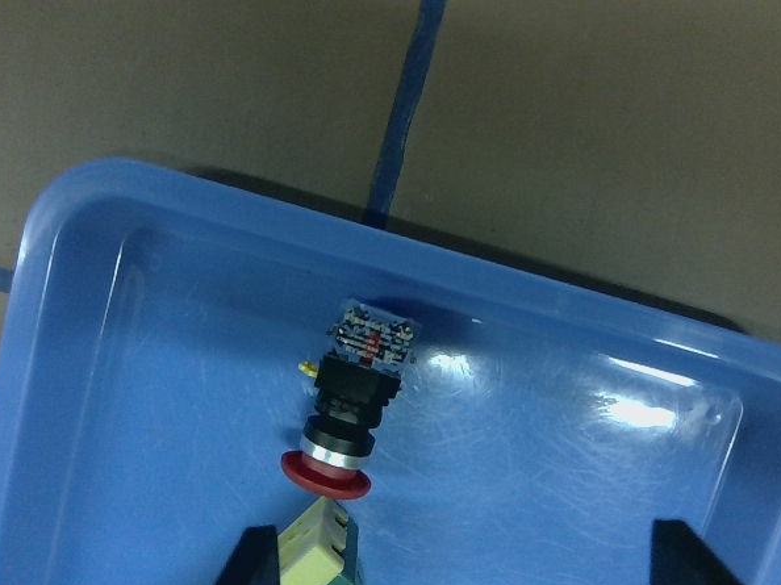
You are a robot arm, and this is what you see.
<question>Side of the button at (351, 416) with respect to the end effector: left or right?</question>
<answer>left</answer>
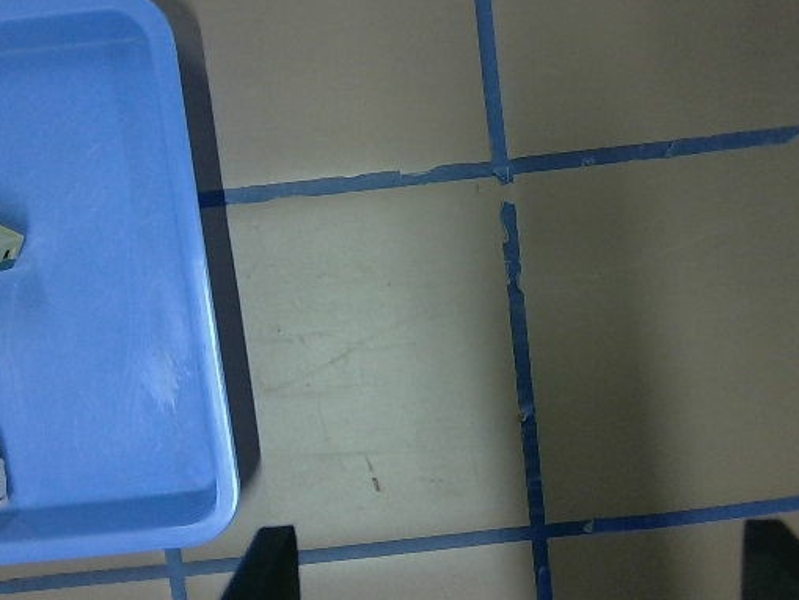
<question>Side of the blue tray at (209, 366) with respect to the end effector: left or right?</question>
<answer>left</answer>
